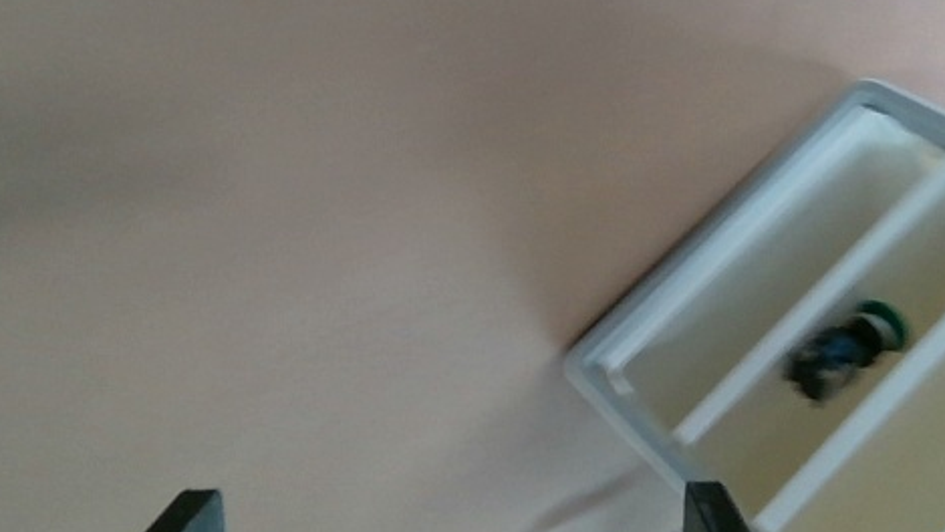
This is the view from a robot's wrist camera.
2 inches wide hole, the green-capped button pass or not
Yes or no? Yes
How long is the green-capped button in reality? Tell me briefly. The overall length of the green-capped button works out to 3.4 inches.
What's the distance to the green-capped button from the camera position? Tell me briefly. Seen from the camera, the green-capped button lies at a depth of 19.7 inches.
